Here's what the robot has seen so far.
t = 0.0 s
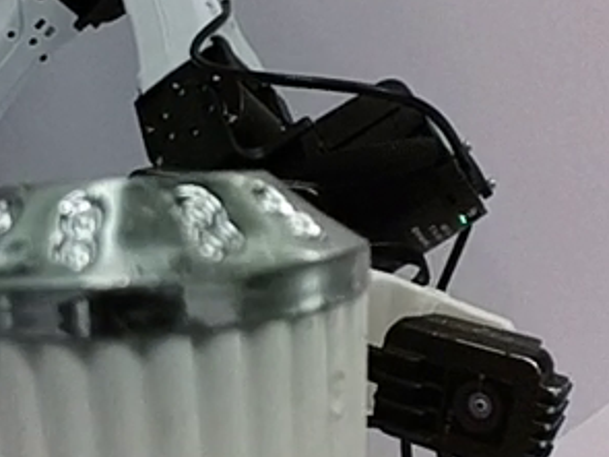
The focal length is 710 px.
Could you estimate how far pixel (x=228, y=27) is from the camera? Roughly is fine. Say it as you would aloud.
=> thirty-eight centimetres
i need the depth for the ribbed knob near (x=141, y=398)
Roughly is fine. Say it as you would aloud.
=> five centimetres
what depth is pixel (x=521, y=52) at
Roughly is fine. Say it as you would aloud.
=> seventy-four centimetres
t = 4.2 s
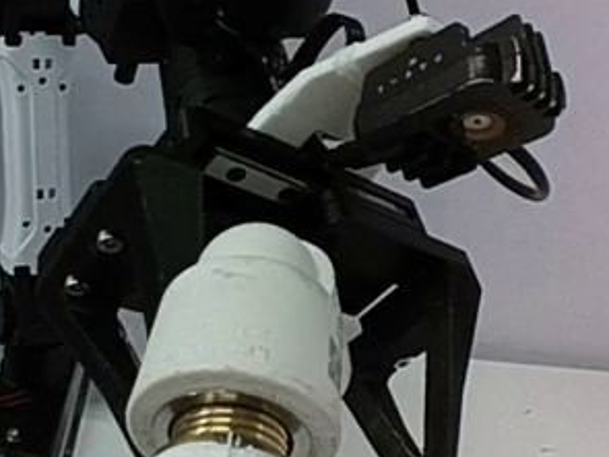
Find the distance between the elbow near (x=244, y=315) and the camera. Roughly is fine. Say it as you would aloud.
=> twelve centimetres
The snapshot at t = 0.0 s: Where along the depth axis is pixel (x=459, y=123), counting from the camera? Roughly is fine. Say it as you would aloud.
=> seventy-six centimetres
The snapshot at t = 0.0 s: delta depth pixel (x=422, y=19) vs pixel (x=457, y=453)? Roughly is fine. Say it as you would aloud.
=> fifty-two centimetres
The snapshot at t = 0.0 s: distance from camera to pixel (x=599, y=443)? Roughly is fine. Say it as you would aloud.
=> ninety-two centimetres
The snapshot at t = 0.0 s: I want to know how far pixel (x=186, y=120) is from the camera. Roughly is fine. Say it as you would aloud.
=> thirty-two centimetres
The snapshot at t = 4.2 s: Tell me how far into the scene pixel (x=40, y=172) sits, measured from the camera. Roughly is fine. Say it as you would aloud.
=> fifty-four centimetres
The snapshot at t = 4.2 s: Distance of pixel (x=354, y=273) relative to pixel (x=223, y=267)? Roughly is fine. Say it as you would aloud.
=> eleven centimetres
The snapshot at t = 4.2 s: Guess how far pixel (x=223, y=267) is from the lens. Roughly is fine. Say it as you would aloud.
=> fourteen centimetres
